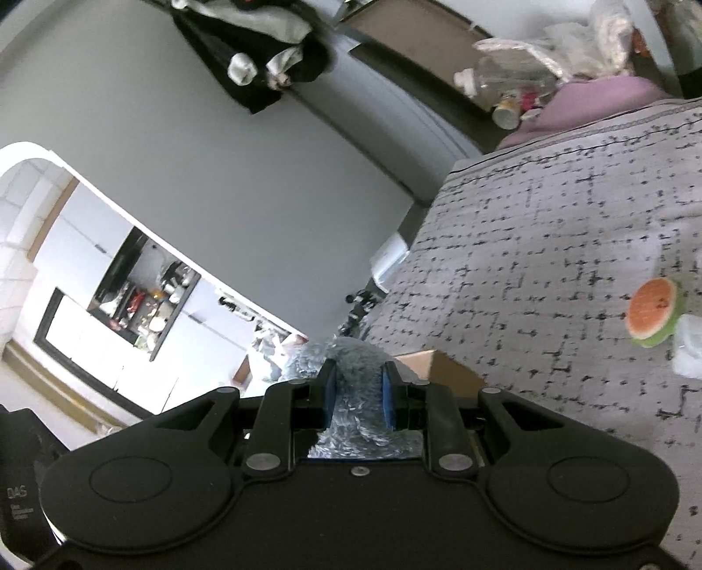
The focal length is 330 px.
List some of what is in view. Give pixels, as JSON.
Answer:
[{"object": "plush watermelon slice", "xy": [652, 309]}, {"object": "white packet", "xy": [689, 347]}]

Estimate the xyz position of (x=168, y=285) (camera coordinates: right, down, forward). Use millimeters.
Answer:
(-1510, -30, 2267)

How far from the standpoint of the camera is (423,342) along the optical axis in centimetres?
42.4

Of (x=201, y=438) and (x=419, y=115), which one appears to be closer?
(x=201, y=438)

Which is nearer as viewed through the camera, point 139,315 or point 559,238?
point 559,238

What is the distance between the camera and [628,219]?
9.70 inches

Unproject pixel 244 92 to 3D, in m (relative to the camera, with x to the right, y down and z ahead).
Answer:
(-0.464, -0.785, 1.075)

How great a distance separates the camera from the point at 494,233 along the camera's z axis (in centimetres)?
42.0

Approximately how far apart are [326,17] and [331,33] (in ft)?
0.234

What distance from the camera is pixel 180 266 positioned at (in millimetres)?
2352

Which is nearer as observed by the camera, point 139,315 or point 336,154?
point 336,154

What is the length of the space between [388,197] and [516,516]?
162.3 centimetres

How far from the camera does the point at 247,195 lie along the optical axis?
125.9 cm

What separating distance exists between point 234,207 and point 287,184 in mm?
252

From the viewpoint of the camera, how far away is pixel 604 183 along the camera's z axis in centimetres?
29.2

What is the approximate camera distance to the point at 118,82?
0.910 meters

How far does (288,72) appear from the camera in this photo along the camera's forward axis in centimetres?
100.2

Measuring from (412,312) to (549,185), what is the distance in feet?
0.881
